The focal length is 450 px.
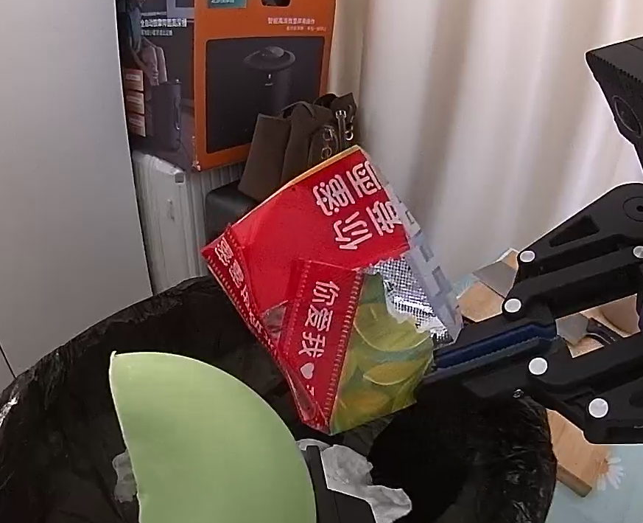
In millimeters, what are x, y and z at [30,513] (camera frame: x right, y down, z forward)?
(-135, 112, 154)

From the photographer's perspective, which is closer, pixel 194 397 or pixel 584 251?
pixel 194 397

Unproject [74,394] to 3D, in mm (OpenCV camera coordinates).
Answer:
(-131, 67, 208)

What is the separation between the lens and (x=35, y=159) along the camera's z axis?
903 mm

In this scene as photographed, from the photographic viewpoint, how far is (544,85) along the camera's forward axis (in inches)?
32.37

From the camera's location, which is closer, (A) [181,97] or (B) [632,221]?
(B) [632,221]

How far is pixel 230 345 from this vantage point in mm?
280

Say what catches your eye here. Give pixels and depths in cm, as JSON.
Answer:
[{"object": "green folded plate", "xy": [213, 517], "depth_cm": 6.4}, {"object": "black-lined bin", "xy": [29, 458], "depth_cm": 16.4}]

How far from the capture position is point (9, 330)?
0.979 m

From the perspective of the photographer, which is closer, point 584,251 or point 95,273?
point 584,251

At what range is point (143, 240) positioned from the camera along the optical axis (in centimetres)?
129.0

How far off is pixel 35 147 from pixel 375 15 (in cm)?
86.9

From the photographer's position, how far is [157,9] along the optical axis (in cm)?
87.1

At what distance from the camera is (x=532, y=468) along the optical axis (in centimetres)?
15.8

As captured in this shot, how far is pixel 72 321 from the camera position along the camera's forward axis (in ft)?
3.745

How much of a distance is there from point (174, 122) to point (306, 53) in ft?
1.230

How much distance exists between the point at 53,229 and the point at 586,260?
3.770ft

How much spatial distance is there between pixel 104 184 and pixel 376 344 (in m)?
1.102
